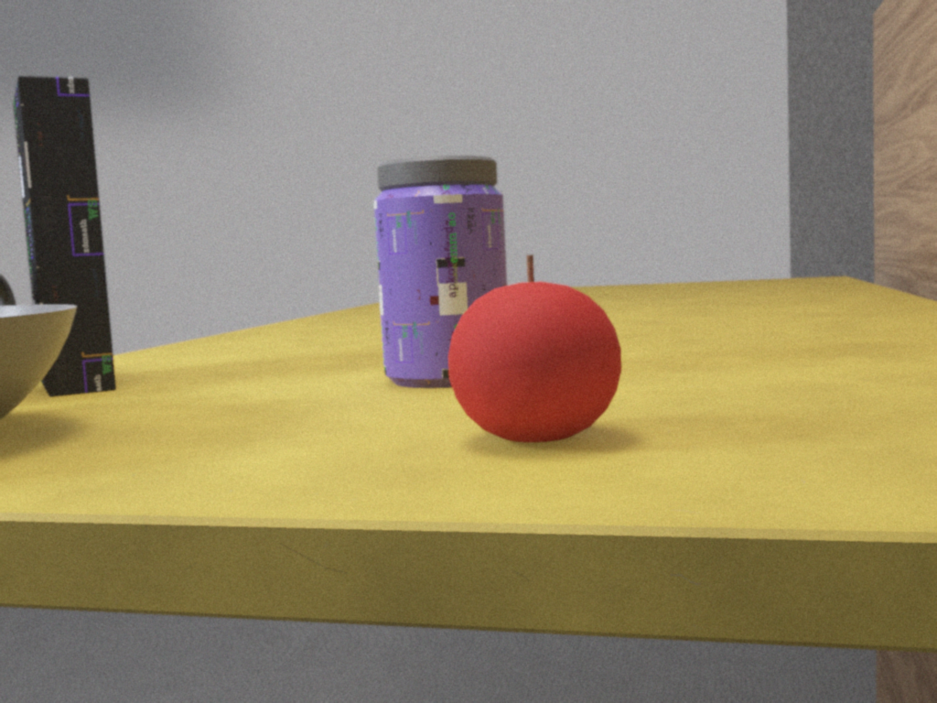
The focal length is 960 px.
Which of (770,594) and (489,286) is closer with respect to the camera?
(770,594)

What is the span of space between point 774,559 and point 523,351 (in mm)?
118

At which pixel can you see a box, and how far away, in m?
(65,225), 0.546 m

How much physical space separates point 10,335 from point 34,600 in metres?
0.129

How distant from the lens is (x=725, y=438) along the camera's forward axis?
1.143 ft

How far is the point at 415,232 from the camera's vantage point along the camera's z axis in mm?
496

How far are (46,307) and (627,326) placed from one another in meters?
0.491

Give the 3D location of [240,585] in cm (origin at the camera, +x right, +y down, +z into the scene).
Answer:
(-6.5, 6.7, 27.4)

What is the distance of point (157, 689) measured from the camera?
2079 mm

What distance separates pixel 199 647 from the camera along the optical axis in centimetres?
229.5

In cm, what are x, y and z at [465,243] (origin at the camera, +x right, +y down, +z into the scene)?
(-0.2, -5.6, 49.8)

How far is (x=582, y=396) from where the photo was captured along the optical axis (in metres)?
0.332

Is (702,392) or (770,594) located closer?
(770,594)

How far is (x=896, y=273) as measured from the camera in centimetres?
135.1

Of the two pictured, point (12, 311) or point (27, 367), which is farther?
point (12, 311)

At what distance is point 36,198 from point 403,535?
0.382m

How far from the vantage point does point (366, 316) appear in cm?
112.7

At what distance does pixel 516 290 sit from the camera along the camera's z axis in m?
0.342
